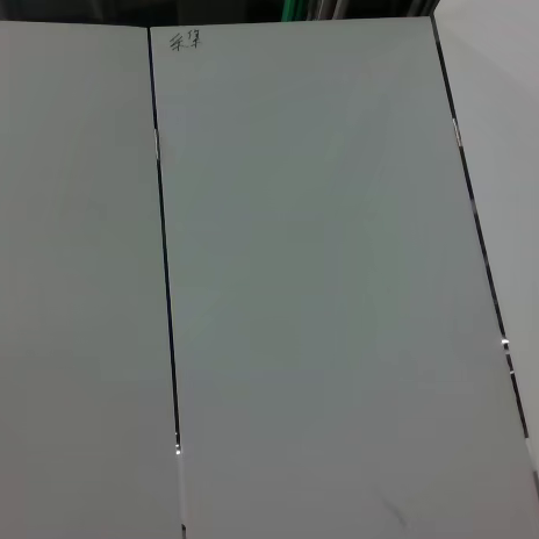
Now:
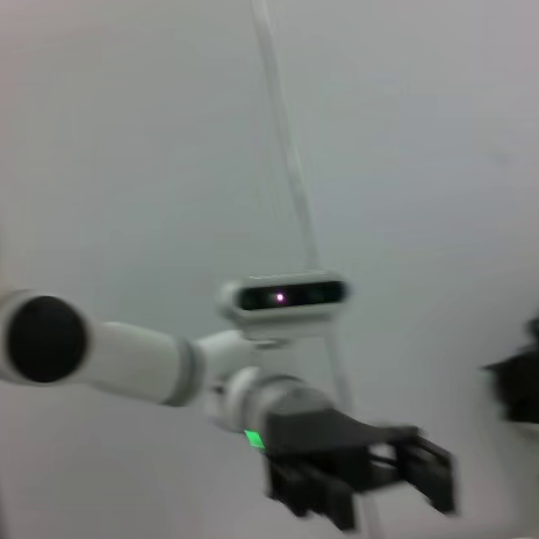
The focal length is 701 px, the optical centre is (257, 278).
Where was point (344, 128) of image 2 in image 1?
[246, 481]
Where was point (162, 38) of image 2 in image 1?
[66, 371]
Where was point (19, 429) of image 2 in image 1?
out of view
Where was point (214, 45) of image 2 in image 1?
[119, 382]
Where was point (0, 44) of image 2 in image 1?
out of view
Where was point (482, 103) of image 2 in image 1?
[391, 467]
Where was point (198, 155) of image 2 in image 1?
[84, 498]
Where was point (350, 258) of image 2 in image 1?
out of view
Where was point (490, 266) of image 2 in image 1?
out of view
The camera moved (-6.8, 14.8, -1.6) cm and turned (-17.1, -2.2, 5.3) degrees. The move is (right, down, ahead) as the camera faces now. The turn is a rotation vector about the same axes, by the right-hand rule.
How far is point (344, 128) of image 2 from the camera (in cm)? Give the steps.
Match in image 1: (246, 481)
Lens distortion: small
Corrected for the turn = (246, 481) rotated by (17.1, 2.2, -5.3) degrees = (282, 266)
Disparity in y = 266 - 128 = 138 px
Pixels from centre = 266 - 278 = -12 px
Depth = (focal length * move down - pixels from centre * move ahead) / disparity = (701 * 14.8 - (-12) * (-1.6)) / 138 = (10374.8 - 19.2) / 138 = 10355.6 / 138 = 75.0 cm
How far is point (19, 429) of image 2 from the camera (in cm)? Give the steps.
Match in image 1: out of view, so can't triangulate
Depth ≈ 74.5 cm
